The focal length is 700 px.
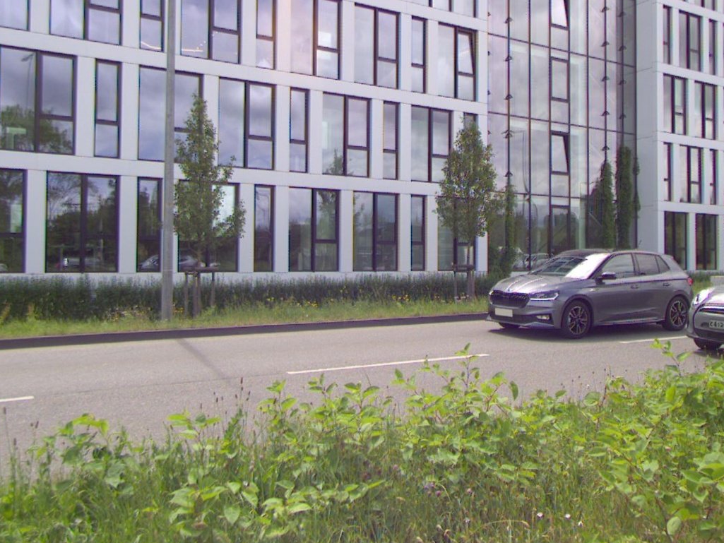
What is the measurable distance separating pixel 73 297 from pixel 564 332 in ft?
48.9

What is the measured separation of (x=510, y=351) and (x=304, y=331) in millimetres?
3426

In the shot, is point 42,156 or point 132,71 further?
point 132,71

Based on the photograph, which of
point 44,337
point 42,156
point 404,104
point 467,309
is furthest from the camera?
point 404,104

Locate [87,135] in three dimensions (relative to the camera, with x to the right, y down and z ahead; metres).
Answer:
(-8.55, -4.07, 21.51)

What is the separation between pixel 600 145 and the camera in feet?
118

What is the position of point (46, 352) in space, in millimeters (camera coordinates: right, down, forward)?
(-4132, 1017, 9184)

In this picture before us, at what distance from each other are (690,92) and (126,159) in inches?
1201

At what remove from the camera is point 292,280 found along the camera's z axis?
24149 millimetres

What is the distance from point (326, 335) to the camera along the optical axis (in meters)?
10.8

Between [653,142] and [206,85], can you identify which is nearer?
[206,85]

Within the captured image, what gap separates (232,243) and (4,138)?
774cm

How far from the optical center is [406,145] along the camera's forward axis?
27.9m

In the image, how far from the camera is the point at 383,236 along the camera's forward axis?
2762 centimetres

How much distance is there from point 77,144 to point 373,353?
15890 millimetres

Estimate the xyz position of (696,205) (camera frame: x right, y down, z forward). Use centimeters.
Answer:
(1840, -348, 3808)

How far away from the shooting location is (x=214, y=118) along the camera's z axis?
932 inches

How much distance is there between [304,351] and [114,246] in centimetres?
1482

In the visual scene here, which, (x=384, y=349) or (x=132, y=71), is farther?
(x=132, y=71)

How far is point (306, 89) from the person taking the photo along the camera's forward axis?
25.5 meters

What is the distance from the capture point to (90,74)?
21485mm

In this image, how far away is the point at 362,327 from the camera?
38.7 ft

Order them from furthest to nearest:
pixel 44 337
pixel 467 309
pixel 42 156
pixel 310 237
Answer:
pixel 310 237
pixel 42 156
pixel 467 309
pixel 44 337
